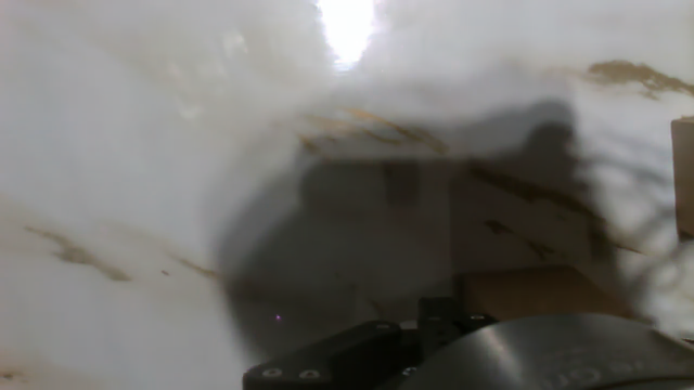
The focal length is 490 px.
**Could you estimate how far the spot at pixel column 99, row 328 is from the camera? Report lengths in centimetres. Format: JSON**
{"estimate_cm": 26.2}

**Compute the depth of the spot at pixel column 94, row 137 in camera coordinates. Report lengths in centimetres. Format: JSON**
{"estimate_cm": 24.0}

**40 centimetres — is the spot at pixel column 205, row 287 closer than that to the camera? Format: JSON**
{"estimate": true}

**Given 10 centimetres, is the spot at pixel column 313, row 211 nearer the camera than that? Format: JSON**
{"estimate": false}

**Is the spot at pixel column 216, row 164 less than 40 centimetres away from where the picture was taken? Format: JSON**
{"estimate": true}

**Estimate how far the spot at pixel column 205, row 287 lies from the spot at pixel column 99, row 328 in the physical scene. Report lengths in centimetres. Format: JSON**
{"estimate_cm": 6.2}

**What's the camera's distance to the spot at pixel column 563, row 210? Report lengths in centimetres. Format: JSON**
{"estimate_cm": 25.6}

